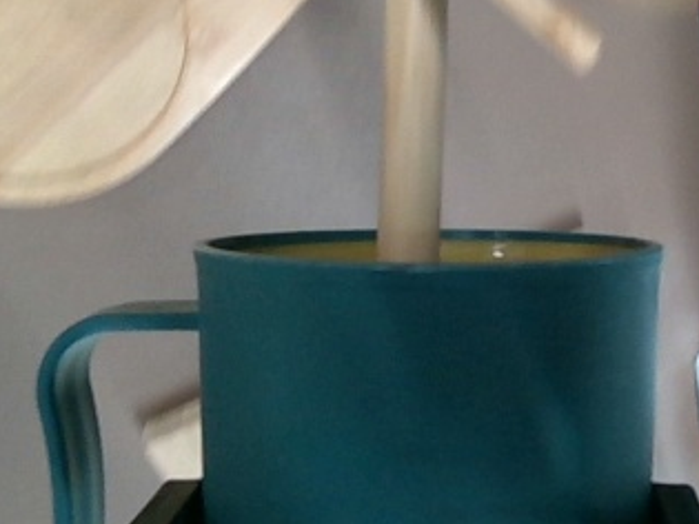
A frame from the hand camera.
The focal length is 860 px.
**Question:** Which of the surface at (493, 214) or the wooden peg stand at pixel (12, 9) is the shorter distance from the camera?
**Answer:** the wooden peg stand at pixel (12, 9)

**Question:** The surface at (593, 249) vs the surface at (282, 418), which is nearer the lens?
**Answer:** the surface at (282, 418)

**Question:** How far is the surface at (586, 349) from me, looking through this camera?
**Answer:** 11.7 cm

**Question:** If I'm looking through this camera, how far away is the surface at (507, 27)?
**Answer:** 37.9 cm

